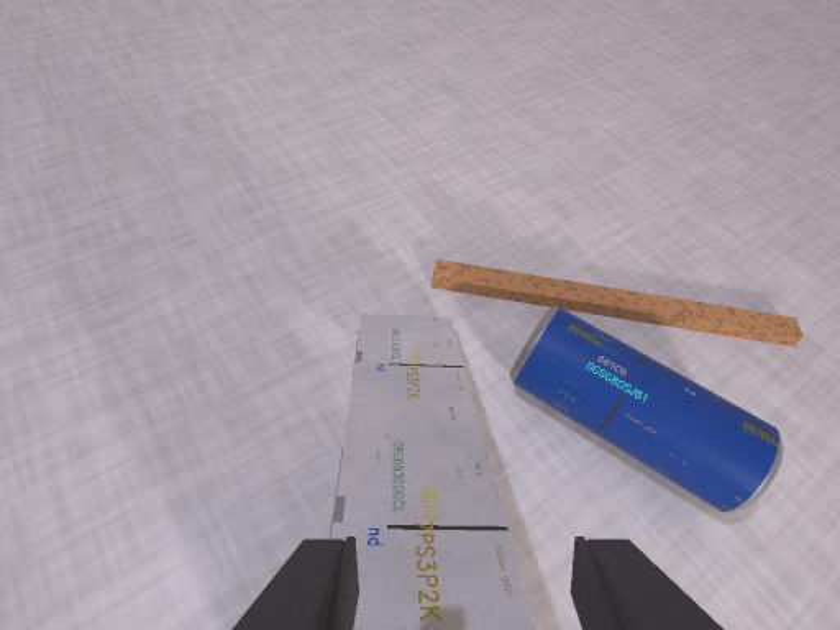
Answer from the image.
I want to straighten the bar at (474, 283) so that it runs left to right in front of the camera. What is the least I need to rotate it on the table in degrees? 8
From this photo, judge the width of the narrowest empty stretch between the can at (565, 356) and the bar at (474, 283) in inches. 1.1
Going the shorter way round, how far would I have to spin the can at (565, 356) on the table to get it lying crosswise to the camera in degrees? 34
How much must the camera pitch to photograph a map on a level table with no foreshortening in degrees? 34
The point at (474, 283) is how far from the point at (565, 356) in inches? 3.6
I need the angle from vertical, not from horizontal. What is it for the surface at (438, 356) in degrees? 57
